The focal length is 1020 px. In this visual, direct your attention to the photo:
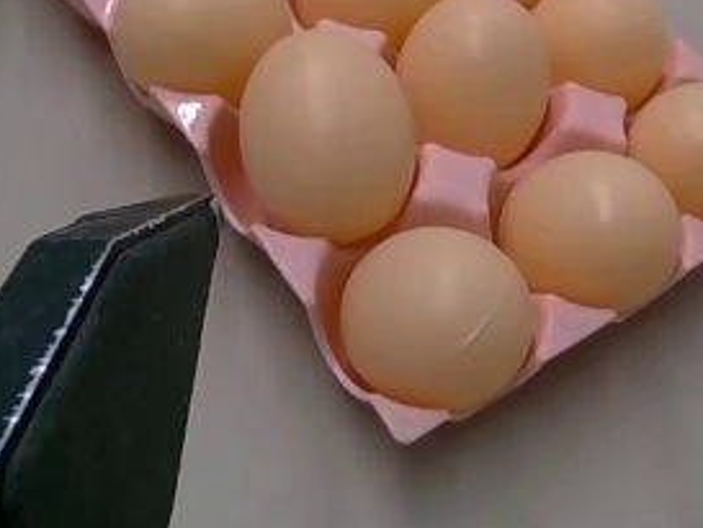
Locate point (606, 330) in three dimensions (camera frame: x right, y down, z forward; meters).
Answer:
(0.064, 0.017, 0.252)

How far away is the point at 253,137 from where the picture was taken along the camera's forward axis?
0.745 ft

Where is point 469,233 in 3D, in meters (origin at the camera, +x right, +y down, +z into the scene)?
(0.027, -0.007, 0.232)

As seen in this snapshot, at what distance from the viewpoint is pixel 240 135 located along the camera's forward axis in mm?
232

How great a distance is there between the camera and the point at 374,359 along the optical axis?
0.208m

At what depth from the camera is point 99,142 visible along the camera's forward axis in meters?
0.274

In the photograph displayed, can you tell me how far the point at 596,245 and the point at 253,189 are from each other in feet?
0.251

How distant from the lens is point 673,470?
8.84 inches

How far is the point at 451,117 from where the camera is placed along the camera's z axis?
243 mm

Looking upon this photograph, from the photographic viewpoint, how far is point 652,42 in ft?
0.853

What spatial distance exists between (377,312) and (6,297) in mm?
140

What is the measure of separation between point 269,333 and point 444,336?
56 millimetres

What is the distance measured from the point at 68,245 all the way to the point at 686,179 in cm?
19.2

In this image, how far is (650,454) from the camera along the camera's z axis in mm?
227

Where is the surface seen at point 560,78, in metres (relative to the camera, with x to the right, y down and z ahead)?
(0.055, -0.049, 0.261)

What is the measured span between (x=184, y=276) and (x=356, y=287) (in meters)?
0.123

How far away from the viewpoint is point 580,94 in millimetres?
256
